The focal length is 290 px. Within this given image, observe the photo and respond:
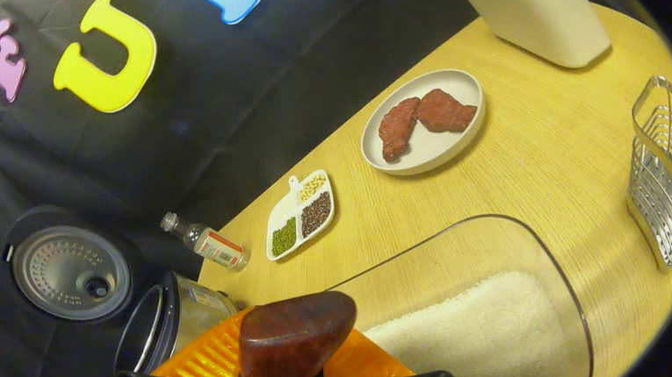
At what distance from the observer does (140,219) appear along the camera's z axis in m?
0.67

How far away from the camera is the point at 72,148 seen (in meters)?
0.51

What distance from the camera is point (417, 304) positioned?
233 millimetres

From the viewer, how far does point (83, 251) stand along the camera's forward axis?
27.3cm

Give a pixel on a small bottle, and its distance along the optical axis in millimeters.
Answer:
(206, 243), 471 millimeters

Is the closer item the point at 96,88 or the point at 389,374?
the point at 389,374

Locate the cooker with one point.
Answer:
[167, 317]

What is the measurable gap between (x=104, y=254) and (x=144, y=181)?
0.39m

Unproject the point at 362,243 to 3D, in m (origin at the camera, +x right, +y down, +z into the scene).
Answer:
(0.035, 0.078, 0.350)

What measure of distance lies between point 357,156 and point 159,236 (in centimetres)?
62.5

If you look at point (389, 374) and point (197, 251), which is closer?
point (389, 374)

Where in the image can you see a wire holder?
[668,173]

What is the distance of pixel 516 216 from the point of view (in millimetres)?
224

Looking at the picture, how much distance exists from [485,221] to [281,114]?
0.50 m

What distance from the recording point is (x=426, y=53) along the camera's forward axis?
0.56m

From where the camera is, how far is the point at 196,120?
1.879 feet

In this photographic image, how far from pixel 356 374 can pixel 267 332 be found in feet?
0.14

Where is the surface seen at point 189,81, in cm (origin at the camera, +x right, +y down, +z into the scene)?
(-31.4, -27.7, 51.8)

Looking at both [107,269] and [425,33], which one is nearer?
[107,269]

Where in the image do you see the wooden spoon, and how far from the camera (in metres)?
(293, 338), 0.066 metres

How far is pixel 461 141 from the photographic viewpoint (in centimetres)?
30.2
